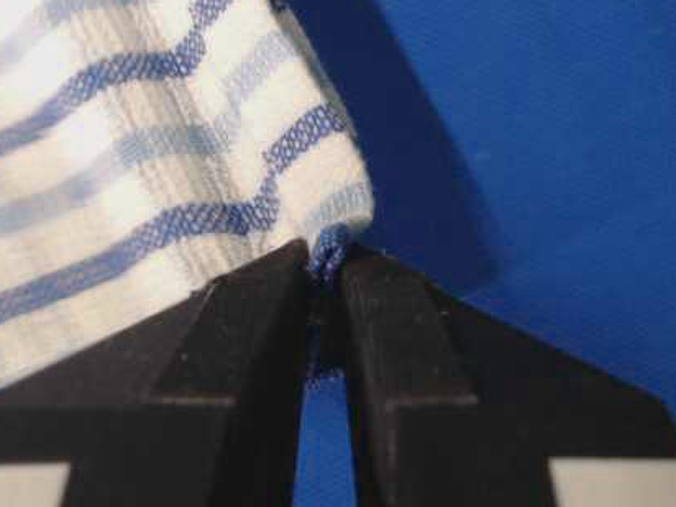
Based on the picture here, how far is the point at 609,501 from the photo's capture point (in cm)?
7.8

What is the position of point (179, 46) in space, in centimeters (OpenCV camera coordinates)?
(-2.7, -3.5, 18.0)

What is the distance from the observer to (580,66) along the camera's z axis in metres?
0.199

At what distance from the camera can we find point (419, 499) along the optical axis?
0.078 m

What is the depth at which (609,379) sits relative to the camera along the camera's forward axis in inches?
3.71

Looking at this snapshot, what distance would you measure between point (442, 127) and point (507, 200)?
0.059 feet

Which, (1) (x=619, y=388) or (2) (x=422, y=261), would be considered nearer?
(1) (x=619, y=388)

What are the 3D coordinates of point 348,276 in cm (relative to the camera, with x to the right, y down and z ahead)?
(0.1, 0.3, 13.1)

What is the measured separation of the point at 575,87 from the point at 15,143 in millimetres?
101

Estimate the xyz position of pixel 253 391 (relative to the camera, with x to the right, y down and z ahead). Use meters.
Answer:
(-0.008, 0.013, 0.099)

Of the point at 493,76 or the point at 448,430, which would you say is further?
the point at 493,76

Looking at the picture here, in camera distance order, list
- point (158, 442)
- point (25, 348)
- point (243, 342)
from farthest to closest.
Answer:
point (25, 348) > point (243, 342) > point (158, 442)

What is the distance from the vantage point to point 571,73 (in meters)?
0.199

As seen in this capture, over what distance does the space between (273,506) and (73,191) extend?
79 millimetres

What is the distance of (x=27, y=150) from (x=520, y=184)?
0.087m

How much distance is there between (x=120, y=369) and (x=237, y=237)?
7.8 cm

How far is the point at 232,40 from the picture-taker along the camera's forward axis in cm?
17.3

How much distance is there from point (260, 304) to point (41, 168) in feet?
0.249

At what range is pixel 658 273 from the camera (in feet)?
0.630

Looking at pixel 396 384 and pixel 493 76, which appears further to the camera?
pixel 493 76

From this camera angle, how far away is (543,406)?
88 millimetres

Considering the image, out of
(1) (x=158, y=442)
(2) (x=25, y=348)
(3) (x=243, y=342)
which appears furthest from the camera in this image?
(2) (x=25, y=348)

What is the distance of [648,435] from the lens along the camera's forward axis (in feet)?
0.270
